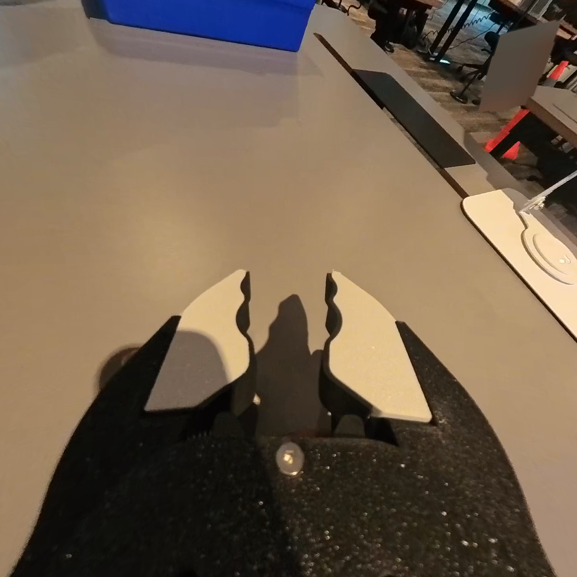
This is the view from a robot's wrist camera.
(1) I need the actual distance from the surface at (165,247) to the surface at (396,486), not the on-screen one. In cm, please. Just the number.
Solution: 18.4
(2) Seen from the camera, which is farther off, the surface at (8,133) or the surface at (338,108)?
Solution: surface at (338,108)
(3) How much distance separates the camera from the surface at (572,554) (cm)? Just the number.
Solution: 15.6
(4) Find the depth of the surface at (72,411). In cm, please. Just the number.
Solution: 12.2
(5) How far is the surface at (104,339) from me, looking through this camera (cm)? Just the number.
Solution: 14.0
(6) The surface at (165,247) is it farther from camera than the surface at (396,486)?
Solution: Yep.
